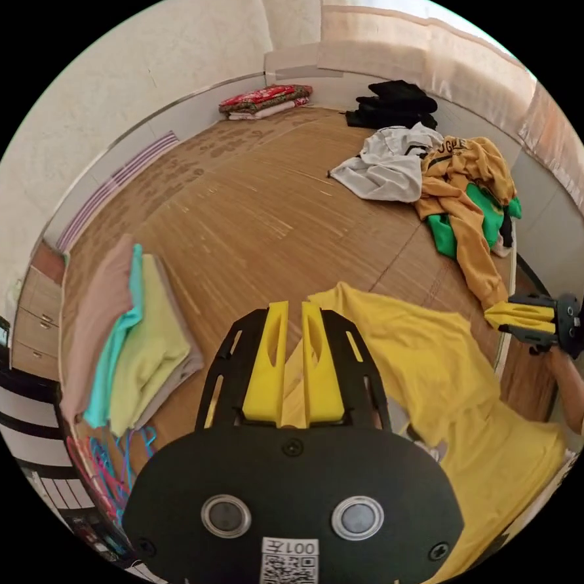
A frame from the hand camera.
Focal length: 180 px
Range to point 208,356 (millimetres)? Roughly is fine. Number only.
Answer:
292
From the camera, how far is point 272,269 (millimetres)? Roughly is fine. Number only.
Answer:
353
For my depth test, please say which of point 404,234 and point 233,392 is the farther object.
Answer:
point 404,234
